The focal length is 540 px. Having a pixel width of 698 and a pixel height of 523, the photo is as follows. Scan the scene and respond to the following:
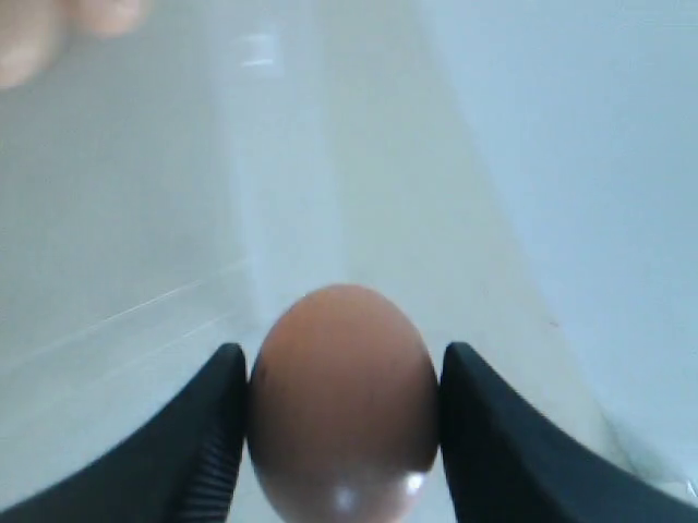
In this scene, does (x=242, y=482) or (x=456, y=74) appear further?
(x=456, y=74)

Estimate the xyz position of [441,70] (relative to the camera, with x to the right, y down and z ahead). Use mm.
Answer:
(82, -150, 475)

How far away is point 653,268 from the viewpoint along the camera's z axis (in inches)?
21.76

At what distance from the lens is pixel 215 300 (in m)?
0.30

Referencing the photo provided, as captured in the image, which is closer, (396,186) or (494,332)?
(396,186)

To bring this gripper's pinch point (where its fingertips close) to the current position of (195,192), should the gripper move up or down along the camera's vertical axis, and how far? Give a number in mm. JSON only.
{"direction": "up", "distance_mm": 58}

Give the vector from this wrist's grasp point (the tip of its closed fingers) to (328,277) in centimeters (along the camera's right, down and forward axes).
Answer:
(-1.2, -0.6, 25.0)

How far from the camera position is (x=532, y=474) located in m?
0.07

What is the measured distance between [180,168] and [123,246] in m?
0.05

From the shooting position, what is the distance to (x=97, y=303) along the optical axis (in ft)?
0.83

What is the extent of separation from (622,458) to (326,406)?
83.6 cm

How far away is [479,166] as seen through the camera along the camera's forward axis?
53.3 cm

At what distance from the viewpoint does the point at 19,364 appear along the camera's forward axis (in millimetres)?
229

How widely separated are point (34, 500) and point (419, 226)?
0.40m

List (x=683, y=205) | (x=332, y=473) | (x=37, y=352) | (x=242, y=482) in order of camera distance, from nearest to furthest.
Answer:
1. (x=332, y=473)
2. (x=37, y=352)
3. (x=242, y=482)
4. (x=683, y=205)

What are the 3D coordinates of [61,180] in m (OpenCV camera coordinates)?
(-0.128, -0.027, 0.243)

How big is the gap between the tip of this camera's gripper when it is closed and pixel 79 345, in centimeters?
17.7

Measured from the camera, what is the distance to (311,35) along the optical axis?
0.35 m

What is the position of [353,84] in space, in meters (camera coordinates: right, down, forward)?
(0.005, -0.111, 0.383)

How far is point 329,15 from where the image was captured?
14.29 inches

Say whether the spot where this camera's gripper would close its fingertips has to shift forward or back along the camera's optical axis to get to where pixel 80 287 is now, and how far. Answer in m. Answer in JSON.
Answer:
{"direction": "forward", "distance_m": 0.128}

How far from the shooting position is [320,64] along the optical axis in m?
0.36

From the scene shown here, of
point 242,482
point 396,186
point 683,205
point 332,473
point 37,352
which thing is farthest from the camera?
point 683,205

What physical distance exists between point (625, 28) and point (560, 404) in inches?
17.33

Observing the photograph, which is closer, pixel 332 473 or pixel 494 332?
pixel 332 473

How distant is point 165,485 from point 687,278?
59.6 centimetres

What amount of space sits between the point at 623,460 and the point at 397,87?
2.189 feet
